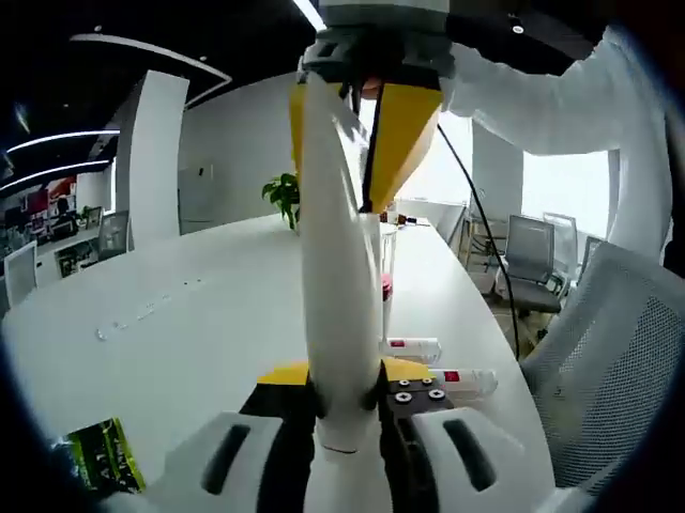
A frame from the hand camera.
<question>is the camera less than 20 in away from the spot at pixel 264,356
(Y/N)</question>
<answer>Y.</answer>
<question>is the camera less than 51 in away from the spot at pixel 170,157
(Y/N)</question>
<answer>N.</answer>
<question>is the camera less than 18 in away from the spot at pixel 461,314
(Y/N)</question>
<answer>Y.</answer>
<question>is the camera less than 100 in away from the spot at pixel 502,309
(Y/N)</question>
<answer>Y.</answer>
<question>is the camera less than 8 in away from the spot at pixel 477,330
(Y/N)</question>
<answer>N.</answer>
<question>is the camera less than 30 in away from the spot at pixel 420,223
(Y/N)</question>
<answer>N.</answer>
